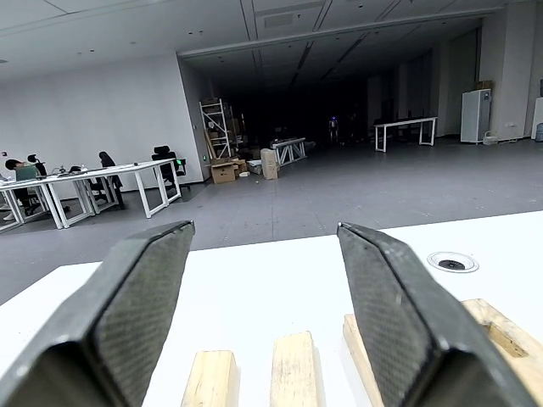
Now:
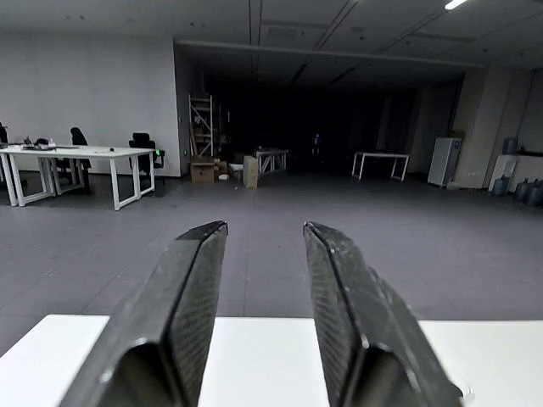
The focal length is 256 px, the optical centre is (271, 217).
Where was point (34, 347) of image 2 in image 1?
[39, 287]
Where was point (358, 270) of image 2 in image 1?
on the gripper
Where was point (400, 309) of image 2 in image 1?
on the gripper
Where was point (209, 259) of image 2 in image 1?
on the gripper
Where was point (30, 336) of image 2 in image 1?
[38, 281]
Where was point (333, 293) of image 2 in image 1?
on the gripper
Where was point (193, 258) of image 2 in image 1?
on the gripper
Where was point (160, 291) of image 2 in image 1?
on the gripper
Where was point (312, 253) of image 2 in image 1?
on the gripper
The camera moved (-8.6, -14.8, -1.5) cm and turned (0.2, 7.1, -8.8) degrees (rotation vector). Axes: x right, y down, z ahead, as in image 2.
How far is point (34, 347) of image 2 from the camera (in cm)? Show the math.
Match in image 1: (39, 287)
Lens distortion: small
With the camera's turn undone = (39, 287) rotated by (-0.2, -7.1, 8.8) degrees = (-36, 254)
Disparity in y = 254 - 347 = -93 px
Pixels from centre = 254 - 217 = 37 px
Depth = (focal length * move down - pixels from centre * move ahead) / disparity = (256 * (-14.8) - 37 * (-1.5)) / (-93) = (-3788.8 - (-55.5)) / (-93) = -3733.3 / (-93) = 40.1 cm
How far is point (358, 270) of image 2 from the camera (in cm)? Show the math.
Match in image 1: it moves with the camera, so can't triangulate
Estimated depth ~ 6.5 cm
